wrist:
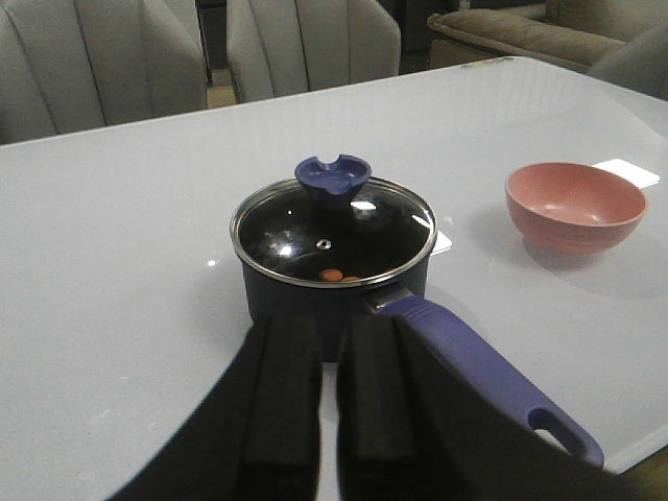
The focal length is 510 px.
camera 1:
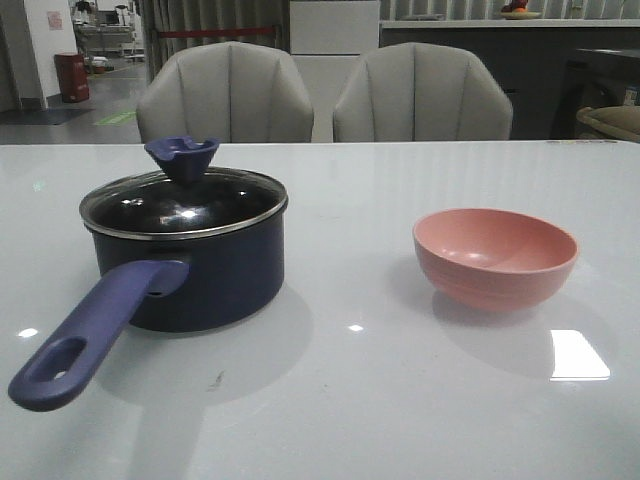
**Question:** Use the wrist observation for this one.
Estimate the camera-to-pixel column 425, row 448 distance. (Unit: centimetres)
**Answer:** roughly 7.5 cm

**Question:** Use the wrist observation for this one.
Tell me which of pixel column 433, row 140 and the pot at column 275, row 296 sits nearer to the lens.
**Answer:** the pot at column 275, row 296

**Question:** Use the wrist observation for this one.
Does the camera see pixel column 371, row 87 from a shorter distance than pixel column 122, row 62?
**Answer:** yes

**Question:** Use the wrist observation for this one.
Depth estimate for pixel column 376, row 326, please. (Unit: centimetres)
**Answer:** roughly 10.7 cm

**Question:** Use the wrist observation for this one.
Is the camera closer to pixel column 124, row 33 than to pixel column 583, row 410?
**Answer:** no

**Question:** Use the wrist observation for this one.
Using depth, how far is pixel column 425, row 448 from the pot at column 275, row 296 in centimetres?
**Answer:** roughly 31.6 cm

